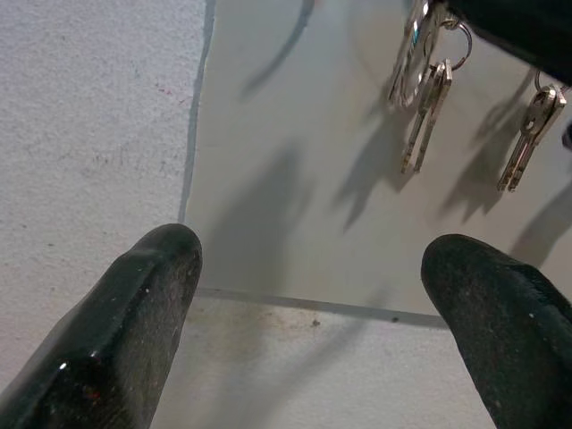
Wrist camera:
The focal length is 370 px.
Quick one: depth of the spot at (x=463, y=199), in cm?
21.5 centimeters
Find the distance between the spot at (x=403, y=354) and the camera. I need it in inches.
10.3 inches
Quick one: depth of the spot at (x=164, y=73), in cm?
18.0 centimeters
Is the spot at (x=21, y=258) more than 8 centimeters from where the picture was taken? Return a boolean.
True
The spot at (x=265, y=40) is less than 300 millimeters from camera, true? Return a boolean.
True
